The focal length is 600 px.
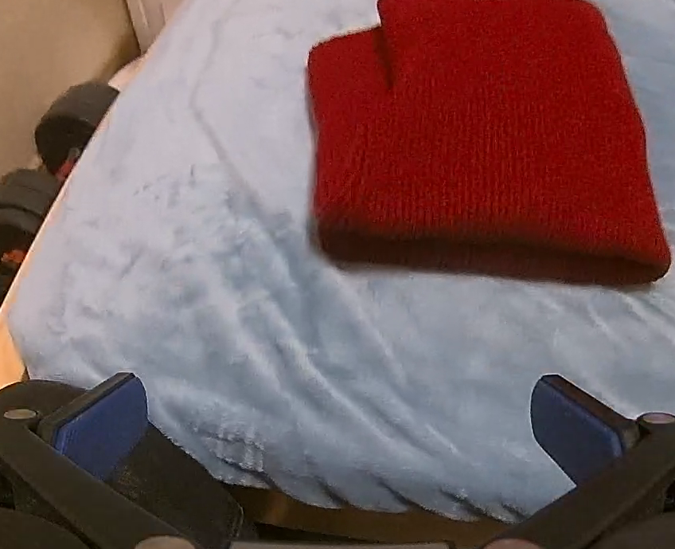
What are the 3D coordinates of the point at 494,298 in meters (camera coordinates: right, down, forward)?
(0.105, 0.017, 0.388)

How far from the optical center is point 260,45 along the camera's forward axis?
57.8 centimetres

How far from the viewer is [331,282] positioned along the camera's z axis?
1.298 feet

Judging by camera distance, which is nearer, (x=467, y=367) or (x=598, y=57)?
(x=467, y=367)

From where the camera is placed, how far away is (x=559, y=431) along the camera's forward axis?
0.409 ft

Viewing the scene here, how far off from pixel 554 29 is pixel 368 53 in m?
0.18

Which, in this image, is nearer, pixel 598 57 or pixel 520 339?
pixel 520 339

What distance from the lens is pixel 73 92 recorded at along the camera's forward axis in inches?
39.72

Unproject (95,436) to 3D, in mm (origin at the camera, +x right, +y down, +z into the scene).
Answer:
(-49, 33, 111)

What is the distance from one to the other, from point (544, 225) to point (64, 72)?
1061mm

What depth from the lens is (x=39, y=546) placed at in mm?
58

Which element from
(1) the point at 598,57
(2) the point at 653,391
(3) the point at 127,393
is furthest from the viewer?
(1) the point at 598,57

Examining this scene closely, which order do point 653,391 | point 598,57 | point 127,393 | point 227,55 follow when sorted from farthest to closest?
point 227,55 > point 598,57 > point 653,391 > point 127,393

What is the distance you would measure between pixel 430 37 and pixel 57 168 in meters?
0.84

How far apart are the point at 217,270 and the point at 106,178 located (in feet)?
0.50

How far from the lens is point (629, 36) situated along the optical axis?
0.60 metres

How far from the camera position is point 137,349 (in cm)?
37.2

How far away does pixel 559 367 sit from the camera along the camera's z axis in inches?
14.08

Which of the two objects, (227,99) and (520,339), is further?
(227,99)

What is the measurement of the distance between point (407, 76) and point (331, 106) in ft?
0.21

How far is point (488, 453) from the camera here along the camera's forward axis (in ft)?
1.08

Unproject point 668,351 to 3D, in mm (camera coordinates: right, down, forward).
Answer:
(228, 56, 360)

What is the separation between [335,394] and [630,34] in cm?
56.4
